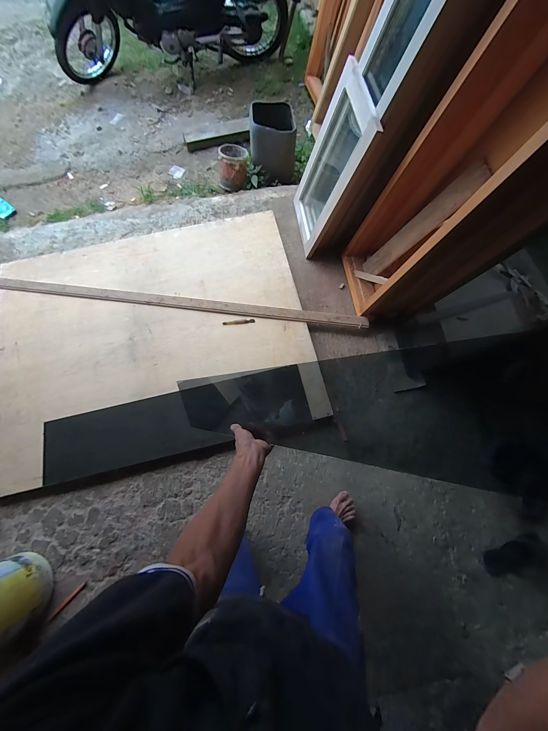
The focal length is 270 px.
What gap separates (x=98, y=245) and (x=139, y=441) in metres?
1.141

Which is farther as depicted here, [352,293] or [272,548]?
[352,293]

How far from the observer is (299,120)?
6.726ft

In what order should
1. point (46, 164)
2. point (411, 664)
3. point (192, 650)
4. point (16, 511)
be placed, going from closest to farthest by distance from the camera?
point (192, 650)
point (411, 664)
point (16, 511)
point (46, 164)

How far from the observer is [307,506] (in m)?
1.137

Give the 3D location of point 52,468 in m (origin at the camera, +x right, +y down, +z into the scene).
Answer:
(-0.946, 0.439, 1.145)

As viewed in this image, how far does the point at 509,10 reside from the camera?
0.645 meters

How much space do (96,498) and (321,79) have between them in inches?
119.80

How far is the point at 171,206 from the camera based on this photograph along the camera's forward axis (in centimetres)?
166.1

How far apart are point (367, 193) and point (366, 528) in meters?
1.449

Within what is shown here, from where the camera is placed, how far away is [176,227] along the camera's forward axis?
1.553m

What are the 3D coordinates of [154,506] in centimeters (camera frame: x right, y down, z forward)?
(-51.2, 60.0, 114.5)

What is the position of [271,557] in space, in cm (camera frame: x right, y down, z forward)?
(-0.8, 77.6, 108.2)

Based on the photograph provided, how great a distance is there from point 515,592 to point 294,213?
201.7cm

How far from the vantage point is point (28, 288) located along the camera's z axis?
4.568ft

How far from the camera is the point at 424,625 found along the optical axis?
1038 millimetres

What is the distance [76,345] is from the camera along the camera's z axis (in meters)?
1.310

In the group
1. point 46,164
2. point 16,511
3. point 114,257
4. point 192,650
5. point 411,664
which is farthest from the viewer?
point 46,164

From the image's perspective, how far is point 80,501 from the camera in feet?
3.765

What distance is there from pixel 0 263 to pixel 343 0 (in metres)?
2.636

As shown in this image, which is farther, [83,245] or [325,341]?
[83,245]

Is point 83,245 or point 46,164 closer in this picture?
point 83,245

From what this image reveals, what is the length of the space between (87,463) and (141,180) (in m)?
1.793
